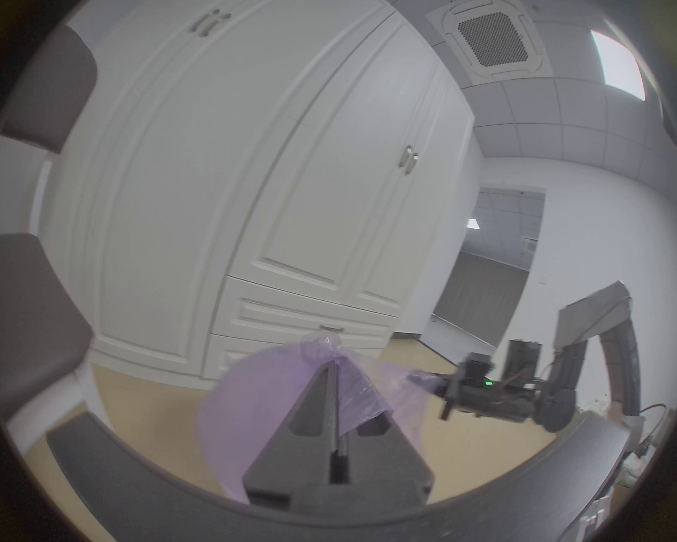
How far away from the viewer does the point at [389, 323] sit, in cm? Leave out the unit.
85.3
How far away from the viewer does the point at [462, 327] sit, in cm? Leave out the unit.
495.8
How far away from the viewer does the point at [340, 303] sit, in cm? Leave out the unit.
65.0
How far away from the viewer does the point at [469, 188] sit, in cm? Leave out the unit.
192.6
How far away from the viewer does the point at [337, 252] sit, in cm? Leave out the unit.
57.9
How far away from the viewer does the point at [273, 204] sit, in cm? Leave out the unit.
43.3
